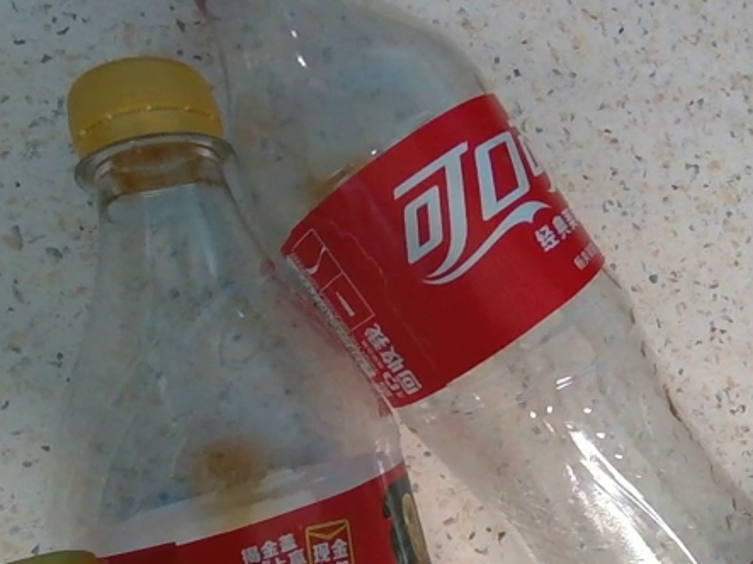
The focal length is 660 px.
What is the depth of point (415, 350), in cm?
13.7
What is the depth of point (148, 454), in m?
0.11
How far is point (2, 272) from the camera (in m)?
0.16
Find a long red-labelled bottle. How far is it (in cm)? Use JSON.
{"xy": [420, 221], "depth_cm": 13.1}
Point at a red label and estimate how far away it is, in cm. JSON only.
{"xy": [447, 248], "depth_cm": 13.1}
